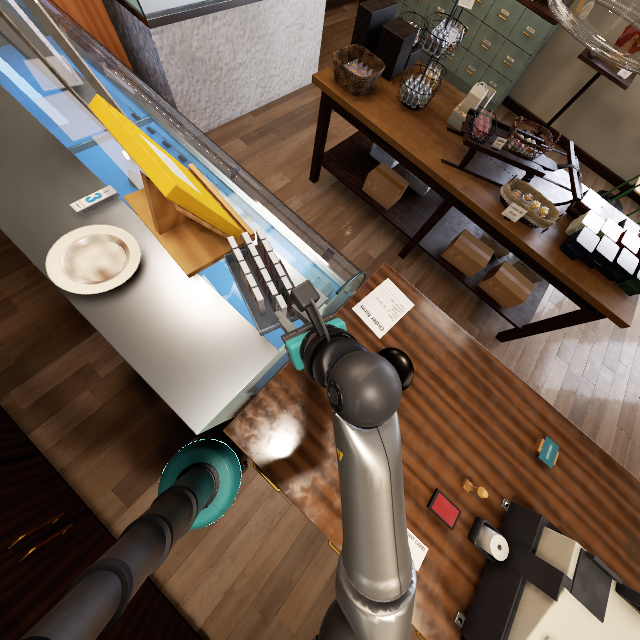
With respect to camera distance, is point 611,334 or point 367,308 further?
point 611,334

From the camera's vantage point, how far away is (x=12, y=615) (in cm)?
74.2

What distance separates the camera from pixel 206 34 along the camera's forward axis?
67.91 inches

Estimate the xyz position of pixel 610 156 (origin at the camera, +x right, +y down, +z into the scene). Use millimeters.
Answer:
(3895, -2192, 3051)

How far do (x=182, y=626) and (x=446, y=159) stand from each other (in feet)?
9.677

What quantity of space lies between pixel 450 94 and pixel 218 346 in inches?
97.71

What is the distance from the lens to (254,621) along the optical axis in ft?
3.995

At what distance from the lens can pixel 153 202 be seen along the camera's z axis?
17.96 inches

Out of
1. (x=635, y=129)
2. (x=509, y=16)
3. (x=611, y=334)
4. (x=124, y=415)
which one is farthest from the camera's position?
(x=635, y=129)

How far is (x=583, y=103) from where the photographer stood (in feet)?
9.562

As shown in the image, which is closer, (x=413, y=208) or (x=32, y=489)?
(x=32, y=489)

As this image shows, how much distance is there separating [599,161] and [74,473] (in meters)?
6.336

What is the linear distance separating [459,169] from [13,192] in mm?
1969

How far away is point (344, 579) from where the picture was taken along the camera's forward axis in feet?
0.726

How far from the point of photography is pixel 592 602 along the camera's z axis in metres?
0.509

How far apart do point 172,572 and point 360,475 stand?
5.896 ft

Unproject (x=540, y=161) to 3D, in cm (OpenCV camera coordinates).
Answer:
(138.0, -99.2, 142.4)

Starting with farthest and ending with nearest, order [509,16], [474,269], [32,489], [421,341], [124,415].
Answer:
[509,16] → [474,269] → [124,415] → [32,489] → [421,341]

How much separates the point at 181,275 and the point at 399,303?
718 millimetres

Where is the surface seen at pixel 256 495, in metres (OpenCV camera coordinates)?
(-0.388, 1.072, 1.390)

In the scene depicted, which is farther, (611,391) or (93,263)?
(611,391)

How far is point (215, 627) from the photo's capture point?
3.890ft

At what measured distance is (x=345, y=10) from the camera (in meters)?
3.431
